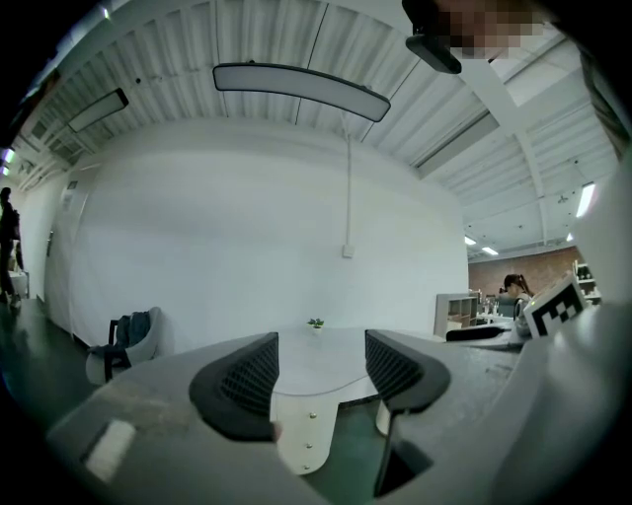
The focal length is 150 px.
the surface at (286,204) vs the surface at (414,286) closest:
the surface at (286,204)
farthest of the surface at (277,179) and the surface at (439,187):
the surface at (439,187)
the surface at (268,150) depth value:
41.2 inches
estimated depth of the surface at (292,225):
39.9 inches
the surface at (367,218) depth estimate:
46.8 inches
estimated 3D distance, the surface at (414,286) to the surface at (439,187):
60.1 inches
